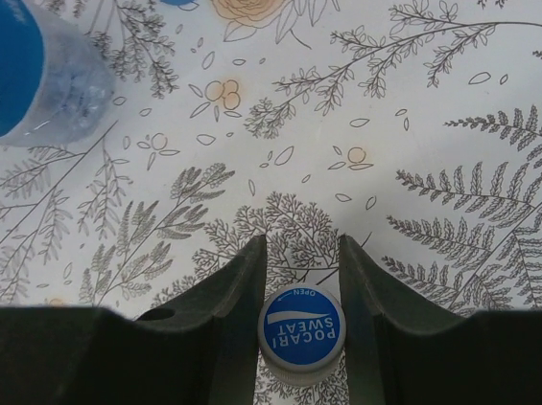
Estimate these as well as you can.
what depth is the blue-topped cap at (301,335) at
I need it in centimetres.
Its depth is about 11.1cm.
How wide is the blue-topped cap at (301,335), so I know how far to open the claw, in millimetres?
About 26mm.
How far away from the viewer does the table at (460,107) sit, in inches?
Estimated at 6.1in.
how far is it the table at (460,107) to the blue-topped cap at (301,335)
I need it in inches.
Roughly 4.3in.
